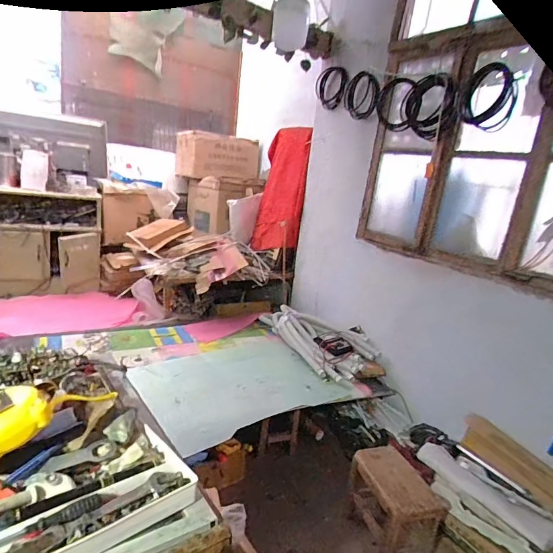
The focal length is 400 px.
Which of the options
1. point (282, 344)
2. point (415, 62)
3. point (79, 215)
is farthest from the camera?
point (79, 215)

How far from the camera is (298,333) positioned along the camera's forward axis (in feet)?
6.49

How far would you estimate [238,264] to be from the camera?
2147 mm

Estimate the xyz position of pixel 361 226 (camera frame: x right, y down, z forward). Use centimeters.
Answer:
(42.6, -25.1, 199.7)

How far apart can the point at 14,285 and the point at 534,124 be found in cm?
262.2

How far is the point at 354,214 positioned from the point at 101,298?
1.54 metres

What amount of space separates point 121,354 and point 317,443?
929 millimetres

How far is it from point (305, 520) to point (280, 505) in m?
0.10

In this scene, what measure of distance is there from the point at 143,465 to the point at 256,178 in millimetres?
2464

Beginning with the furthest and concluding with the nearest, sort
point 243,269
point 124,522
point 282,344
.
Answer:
point 243,269 > point 282,344 > point 124,522

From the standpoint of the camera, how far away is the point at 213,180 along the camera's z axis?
2.52 meters

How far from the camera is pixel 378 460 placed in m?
1.34

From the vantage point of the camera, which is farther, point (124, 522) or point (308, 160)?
point (308, 160)

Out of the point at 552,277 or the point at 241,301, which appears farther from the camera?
the point at 241,301

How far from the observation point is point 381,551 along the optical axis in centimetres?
130.1

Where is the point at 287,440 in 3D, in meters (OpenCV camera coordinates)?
(0.045, 0.673, 1.634)

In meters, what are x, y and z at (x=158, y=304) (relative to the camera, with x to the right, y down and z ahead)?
(-0.669, 0.157, 2.251)

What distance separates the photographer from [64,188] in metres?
2.44

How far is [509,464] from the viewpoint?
1.38 meters

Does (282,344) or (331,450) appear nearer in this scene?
(331,450)

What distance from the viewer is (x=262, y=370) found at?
1.70 m

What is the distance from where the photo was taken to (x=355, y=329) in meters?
1.98

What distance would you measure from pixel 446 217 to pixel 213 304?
137.9 cm
